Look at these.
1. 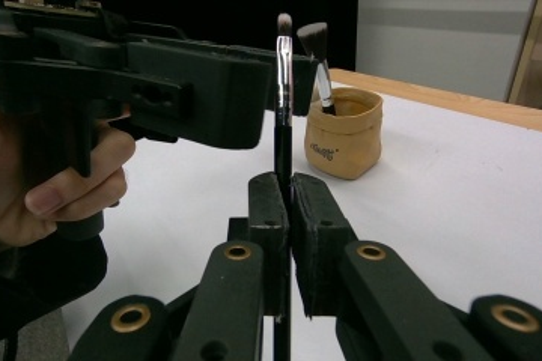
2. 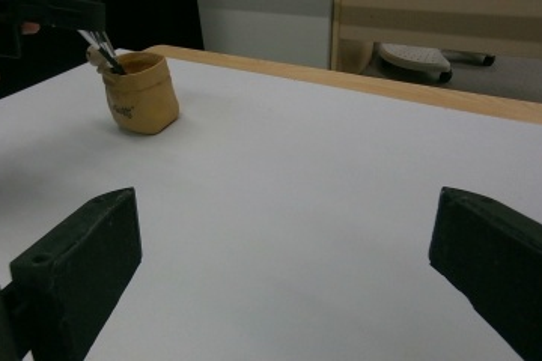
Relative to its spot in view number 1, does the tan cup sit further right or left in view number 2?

Left

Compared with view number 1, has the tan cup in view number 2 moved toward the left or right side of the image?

Left

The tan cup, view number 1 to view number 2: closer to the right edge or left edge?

Left edge

